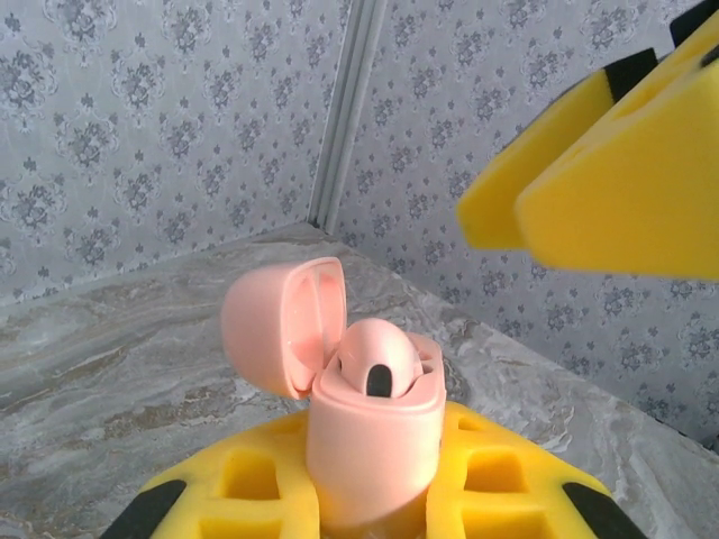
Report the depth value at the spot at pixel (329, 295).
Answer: Looks like 75 mm.
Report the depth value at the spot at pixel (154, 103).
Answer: Looks like 515 mm.
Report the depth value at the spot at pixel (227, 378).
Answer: Looks like 458 mm.
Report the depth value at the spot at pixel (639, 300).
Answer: Looks like 604 mm.
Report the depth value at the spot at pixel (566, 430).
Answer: Looks like 516 mm.
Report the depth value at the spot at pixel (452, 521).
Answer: Looks like 53 mm.
